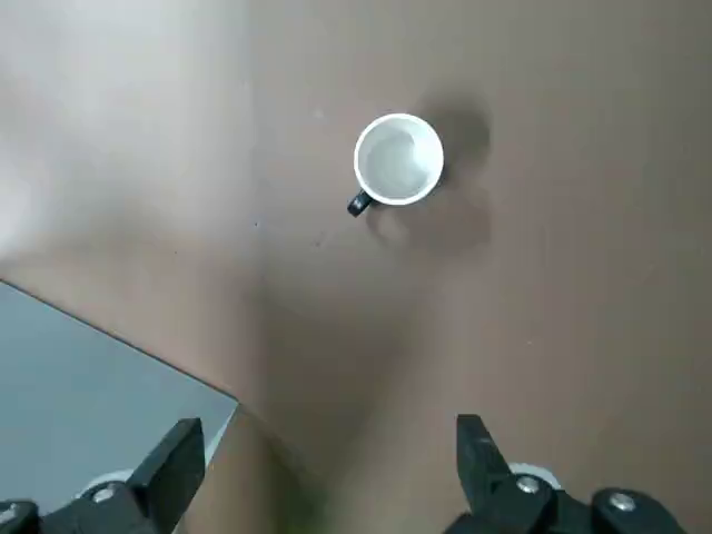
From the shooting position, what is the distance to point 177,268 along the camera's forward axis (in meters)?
0.571

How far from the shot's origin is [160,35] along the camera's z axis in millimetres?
531

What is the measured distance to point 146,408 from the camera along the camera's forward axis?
48.5 cm

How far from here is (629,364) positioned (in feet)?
1.849

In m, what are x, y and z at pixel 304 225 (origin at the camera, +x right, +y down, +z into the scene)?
(-0.069, -0.056, 0.557)

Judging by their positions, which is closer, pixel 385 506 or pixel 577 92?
pixel 577 92

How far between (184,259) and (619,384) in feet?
1.970

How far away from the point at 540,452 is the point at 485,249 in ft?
0.952

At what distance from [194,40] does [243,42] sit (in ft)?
0.202

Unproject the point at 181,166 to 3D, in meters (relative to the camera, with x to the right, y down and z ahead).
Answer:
(-0.226, -0.132, 0.552)

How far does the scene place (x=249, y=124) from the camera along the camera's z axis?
54.2 cm

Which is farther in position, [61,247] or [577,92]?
[61,247]

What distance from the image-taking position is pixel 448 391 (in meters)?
0.579

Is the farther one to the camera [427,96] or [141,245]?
[141,245]

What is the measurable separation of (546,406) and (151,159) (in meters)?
0.614

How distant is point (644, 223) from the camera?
538 millimetres

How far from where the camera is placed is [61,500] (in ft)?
1.113
